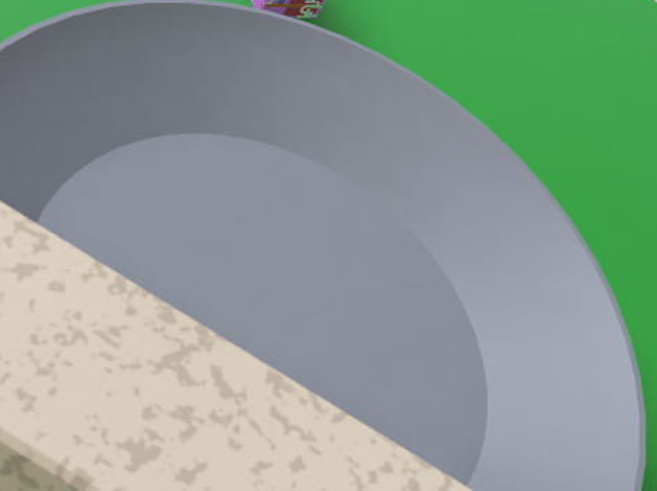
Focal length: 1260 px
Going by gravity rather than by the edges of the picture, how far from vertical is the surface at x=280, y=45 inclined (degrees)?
54 degrees
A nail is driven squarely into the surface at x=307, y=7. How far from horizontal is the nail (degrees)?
0 degrees
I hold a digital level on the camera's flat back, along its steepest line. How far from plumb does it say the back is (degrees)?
45 degrees
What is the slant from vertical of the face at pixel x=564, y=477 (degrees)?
58 degrees
